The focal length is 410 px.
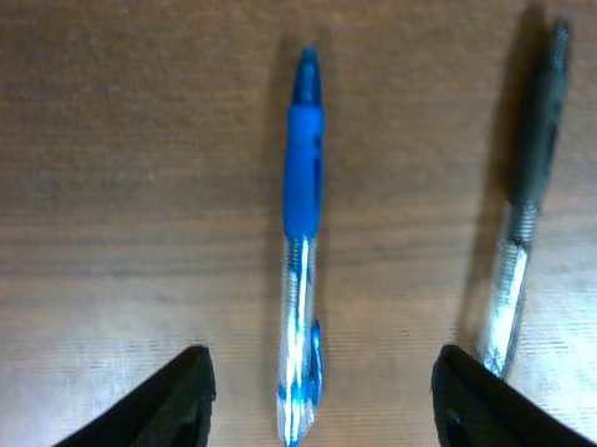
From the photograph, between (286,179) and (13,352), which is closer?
(286,179)

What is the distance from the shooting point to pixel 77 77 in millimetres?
131

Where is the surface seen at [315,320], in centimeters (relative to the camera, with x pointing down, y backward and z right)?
(3.5, -14.5, 0.6)

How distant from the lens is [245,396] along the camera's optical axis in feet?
0.511

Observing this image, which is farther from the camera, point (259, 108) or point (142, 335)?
point (142, 335)

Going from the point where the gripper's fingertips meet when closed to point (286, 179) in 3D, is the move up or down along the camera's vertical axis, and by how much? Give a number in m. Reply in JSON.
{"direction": "up", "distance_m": 0.048}

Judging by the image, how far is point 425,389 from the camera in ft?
0.496

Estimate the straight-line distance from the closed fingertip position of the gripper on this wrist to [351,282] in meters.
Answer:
0.051

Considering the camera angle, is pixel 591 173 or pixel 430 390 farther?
pixel 430 390

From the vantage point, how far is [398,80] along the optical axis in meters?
0.125

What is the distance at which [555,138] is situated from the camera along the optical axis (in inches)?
4.88

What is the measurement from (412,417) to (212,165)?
122 millimetres

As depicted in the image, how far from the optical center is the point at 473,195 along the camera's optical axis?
133 mm

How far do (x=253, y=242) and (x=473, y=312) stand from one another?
0.274 feet

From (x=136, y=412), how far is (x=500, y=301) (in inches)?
4.58

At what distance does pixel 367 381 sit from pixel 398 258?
50mm

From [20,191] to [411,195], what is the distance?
0.130 m

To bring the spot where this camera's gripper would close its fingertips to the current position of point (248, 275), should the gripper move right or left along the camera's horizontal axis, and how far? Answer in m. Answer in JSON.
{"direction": "left", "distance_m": 0.024}

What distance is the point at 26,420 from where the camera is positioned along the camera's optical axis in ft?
0.535

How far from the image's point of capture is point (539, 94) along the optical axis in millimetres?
120

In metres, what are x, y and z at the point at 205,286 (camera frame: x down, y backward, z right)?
(0.022, -0.145, -0.032)

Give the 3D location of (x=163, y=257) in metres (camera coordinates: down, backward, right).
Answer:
(0.012, -0.144, -0.046)

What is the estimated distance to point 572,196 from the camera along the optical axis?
13.1 cm

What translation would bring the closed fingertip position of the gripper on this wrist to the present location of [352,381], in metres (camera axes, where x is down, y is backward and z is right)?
(0.026, -0.057, 0.014)

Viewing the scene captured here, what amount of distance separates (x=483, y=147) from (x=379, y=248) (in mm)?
48
